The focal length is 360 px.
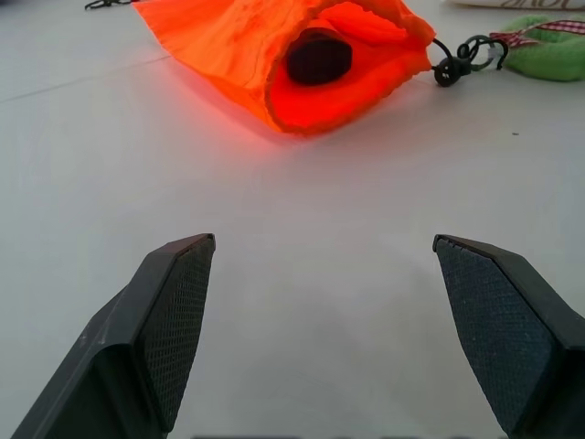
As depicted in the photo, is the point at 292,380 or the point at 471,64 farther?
the point at 471,64

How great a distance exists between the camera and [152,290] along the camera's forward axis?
0.219 feet

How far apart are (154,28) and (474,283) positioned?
268mm

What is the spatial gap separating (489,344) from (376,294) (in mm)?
43

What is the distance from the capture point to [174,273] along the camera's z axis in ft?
0.239

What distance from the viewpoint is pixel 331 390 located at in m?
0.097

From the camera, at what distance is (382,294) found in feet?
0.378

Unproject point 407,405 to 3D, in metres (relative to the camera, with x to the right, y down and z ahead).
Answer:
(0.030, 0.047, 0.093)

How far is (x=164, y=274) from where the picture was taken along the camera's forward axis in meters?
0.071

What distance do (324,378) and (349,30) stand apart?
0.200 m

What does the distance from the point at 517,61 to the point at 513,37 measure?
17 millimetres

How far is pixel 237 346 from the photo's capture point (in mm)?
98

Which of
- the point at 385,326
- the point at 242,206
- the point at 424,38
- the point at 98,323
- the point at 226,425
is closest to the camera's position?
the point at 98,323

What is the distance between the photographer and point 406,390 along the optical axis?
96 mm

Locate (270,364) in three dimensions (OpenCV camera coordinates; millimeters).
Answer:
(-6, 39, 98)

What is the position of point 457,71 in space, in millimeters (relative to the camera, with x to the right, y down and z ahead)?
(101, -92, 219)

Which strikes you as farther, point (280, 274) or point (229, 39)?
point (229, 39)

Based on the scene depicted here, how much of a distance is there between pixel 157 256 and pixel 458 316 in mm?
73

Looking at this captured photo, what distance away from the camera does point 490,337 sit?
0.075m

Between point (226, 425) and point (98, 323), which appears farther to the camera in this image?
point (226, 425)

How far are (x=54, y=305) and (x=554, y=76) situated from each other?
283 millimetres

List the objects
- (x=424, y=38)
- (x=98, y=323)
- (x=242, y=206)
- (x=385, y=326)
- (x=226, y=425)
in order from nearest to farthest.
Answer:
1. (x=98, y=323)
2. (x=226, y=425)
3. (x=385, y=326)
4. (x=242, y=206)
5. (x=424, y=38)

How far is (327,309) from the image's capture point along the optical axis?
114mm
